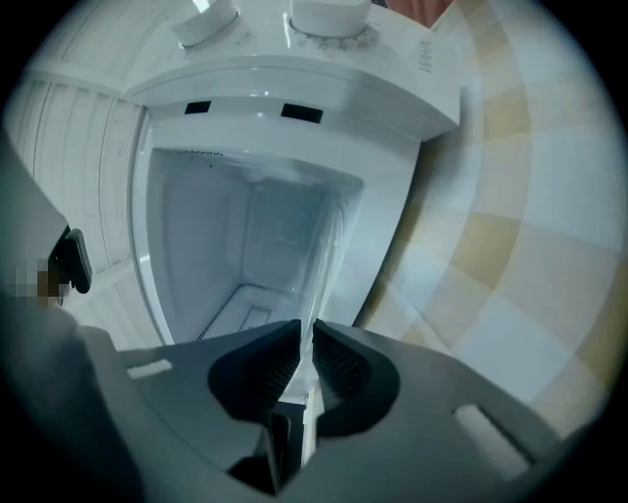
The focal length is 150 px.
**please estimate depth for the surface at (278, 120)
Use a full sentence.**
The surface at (278, 120) appears at a camera distance of 7.5 centimetres.

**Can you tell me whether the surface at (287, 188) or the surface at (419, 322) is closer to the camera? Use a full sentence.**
Between the surface at (287, 188) and the surface at (419, 322), the one that comes first in depth is the surface at (419, 322).

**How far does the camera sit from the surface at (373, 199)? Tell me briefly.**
The surface at (373, 199) is at a depth of 9.0 centimetres.

